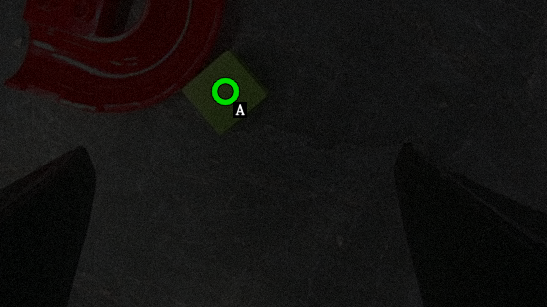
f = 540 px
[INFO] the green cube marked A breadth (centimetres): 2.6
